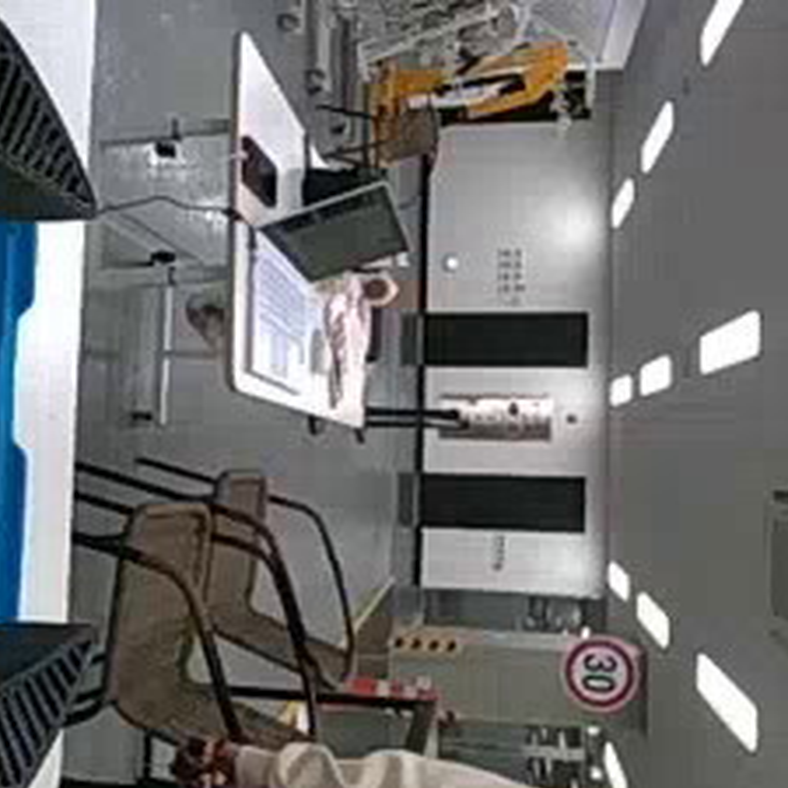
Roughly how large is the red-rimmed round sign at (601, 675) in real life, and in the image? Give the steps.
True size ≈ 44.8 cm
Opposite edges: (565, 675), (639, 675)
Size in pixels = 639 − 565 = 74 px
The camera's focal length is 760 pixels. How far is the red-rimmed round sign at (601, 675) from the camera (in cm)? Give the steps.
Distance = focal length × true size / size in pixels = 760 × 44.8 / 74 = 460.1 cm
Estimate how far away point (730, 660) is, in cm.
507.0
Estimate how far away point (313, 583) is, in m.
5.127
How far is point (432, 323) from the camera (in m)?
8.166
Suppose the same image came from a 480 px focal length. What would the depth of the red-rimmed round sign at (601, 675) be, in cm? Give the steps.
Distance = focal length × true size / size in pixels = 480 × 44.8 / 74 = 290.6 cm
